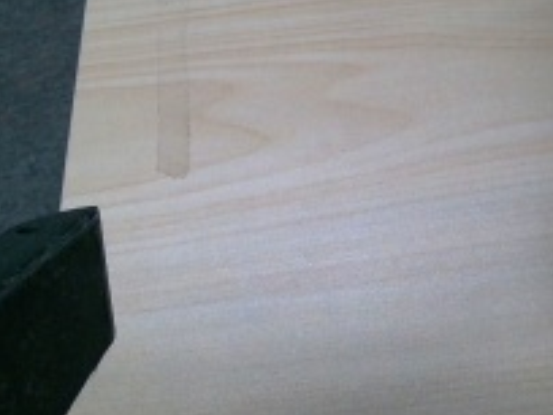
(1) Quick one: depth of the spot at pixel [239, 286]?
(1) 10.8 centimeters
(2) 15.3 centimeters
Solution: (2) 15.3 centimeters
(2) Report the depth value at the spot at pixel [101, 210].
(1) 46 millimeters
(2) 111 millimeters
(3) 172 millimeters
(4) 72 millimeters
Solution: (3) 172 millimeters
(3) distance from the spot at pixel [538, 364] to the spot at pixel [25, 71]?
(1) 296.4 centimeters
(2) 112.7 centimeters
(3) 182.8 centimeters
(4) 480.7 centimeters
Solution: (2) 112.7 centimeters
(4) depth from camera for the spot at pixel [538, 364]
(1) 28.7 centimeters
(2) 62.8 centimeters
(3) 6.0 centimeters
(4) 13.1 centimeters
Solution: (4) 13.1 centimeters
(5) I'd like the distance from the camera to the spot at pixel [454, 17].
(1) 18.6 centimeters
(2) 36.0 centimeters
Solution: (1) 18.6 centimeters
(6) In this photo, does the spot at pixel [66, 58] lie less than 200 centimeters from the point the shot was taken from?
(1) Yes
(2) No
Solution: (1) Yes
